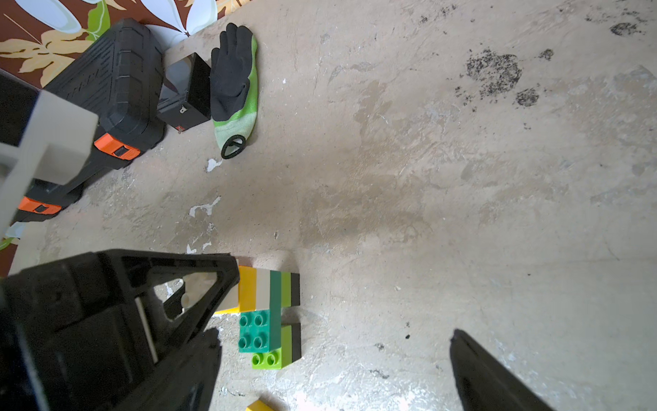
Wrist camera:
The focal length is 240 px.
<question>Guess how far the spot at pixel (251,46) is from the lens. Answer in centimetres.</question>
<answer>Somewhere near 40.3cm.</answer>
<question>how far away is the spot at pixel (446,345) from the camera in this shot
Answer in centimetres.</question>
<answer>It's about 20.8cm away.</answer>
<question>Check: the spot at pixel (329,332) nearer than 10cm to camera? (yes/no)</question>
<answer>No</answer>
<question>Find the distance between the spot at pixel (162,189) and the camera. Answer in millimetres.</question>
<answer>411mm or so.</answer>
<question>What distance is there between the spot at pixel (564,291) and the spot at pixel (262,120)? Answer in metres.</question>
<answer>Around 0.384m, point to point.</answer>
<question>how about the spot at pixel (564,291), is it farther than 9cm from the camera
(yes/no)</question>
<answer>Yes</answer>
